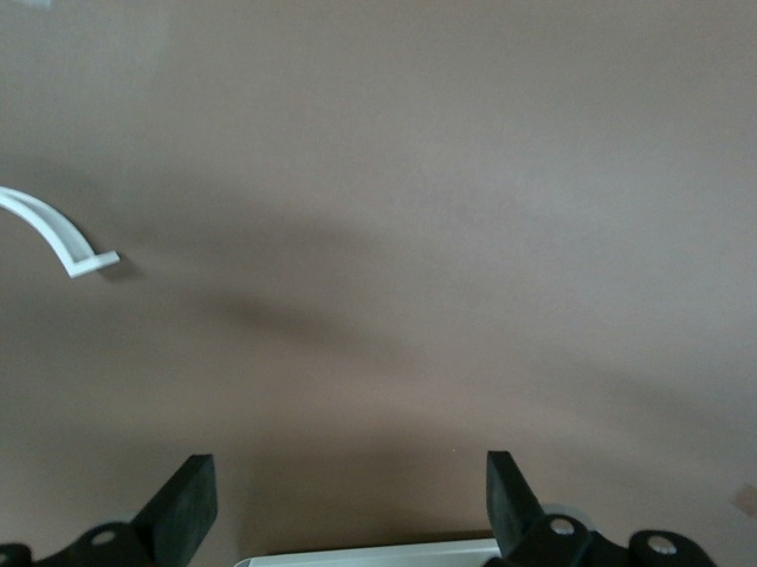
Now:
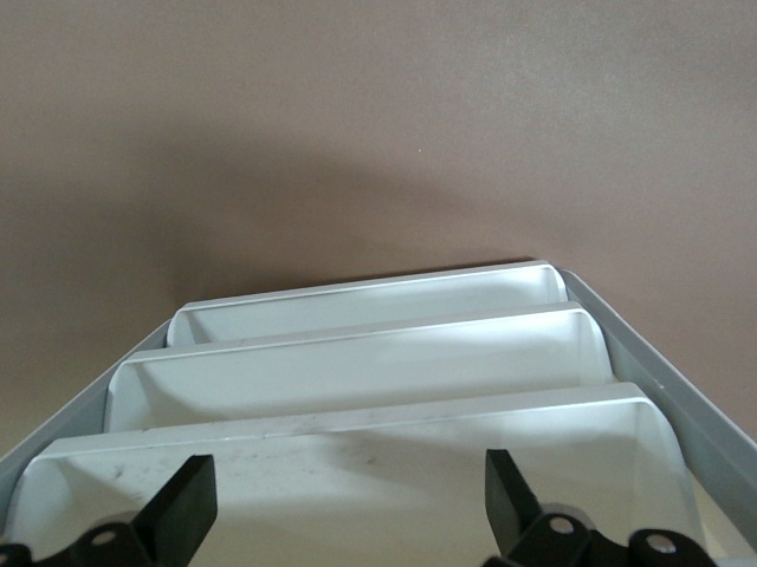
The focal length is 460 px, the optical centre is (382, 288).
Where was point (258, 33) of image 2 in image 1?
[344, 370]
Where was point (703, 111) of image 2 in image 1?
[648, 440]
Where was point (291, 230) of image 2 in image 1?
[346, 502]
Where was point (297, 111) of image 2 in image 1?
[364, 421]
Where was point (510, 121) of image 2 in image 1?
[518, 438]
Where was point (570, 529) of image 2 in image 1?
on the gripper
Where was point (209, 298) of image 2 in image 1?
[268, 549]
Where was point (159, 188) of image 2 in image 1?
[245, 465]
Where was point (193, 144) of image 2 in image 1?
[280, 437]
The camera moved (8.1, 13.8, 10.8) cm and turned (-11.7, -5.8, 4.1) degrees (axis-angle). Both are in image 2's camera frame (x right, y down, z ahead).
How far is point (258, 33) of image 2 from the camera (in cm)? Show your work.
Match in image 1: (344, 370)
Lens distortion: small
With the camera's turn undone = (344, 370) rotated by (11.7, 5.8, -4.1) degrees = (394, 276)
Parallax in y = 276 - 33 = 243 px
Pixels from centre = 276 - 288 = -12 px
Depth = (focal length × move down - pixels from centre × move ahead) / parallax = (460 × 13.8 - (-12) × 10.8) / 243 = (6348 - (-129.6)) / 243 = 6477.6 / 243 = 26.7 cm
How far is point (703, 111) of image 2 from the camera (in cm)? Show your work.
Match in image 1: (648, 440)
Lens distortion: small
With the camera's turn undone = (648, 440) rotated by (11.7, 5.8, -4.1) degrees = (708, 327)
Parallax in y = 327 - 111 = 216 px
Pixels from centre = 327 - 288 = 39 px
Depth = (focal length × move down - pixels from centre × move ahead) / parallax = (460 × 13.8 - 39 × 10.8) / 216 = (6348 - 421.2) / 216 = 5926.8 / 216 = 27.4 cm
